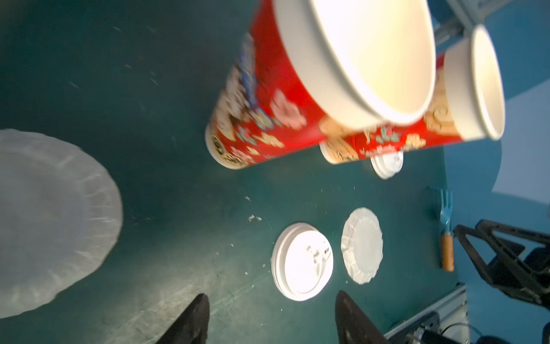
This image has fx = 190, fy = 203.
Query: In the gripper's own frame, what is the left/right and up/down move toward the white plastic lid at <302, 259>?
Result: 1.5 in to the right and 3.7 in down
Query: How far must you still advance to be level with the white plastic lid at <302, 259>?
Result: 4.3 in
